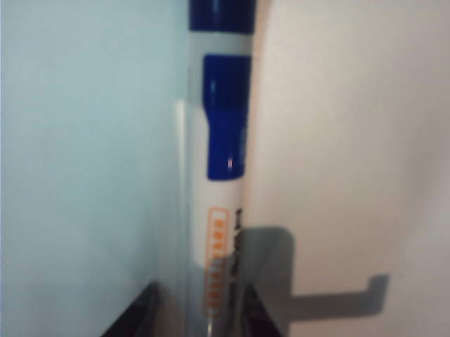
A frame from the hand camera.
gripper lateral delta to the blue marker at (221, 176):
7 mm to the right
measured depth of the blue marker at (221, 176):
79 mm
